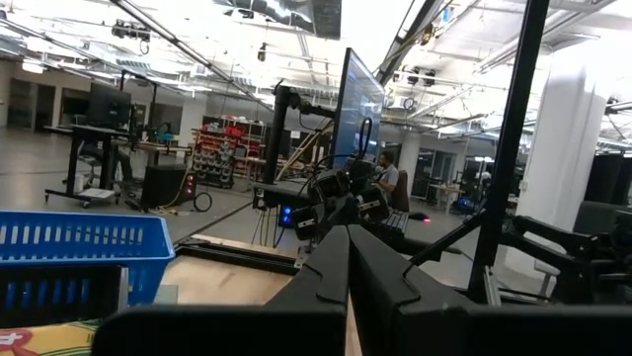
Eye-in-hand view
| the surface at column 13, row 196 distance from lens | 3.59m |
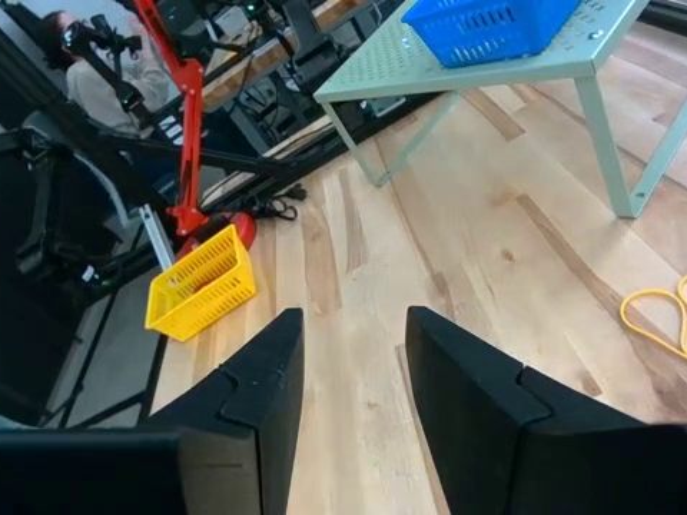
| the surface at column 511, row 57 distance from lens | 0.36m |
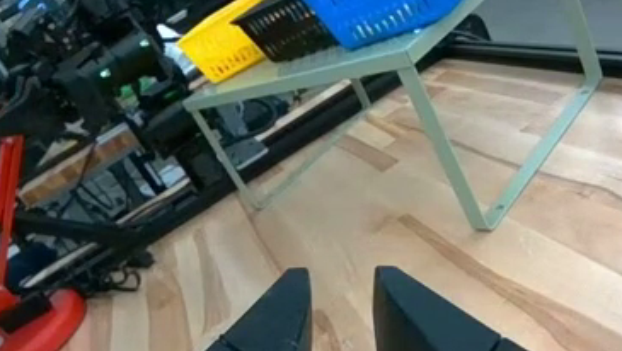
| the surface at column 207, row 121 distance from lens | 0.71m |
